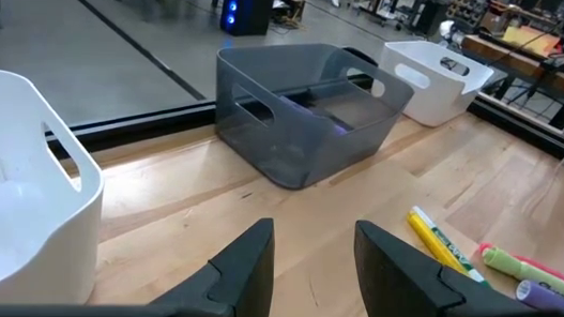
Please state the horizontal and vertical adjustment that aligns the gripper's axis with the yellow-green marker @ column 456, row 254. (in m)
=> 0.134 meters right / 0.109 meters down.
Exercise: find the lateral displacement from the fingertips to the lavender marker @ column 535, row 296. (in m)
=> 0.186 meters right.
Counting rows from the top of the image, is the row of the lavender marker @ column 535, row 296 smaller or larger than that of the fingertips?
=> Larger.
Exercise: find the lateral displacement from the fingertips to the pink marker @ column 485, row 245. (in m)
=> 0.176 meters right.
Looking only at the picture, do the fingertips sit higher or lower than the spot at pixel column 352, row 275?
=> Higher.
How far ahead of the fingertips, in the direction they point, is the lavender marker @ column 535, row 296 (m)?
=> 0.129 meters.
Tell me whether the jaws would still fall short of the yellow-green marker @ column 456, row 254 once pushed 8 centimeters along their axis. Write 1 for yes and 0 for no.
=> 1
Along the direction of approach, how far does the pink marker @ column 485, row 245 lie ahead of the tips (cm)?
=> 19.1 centimeters.
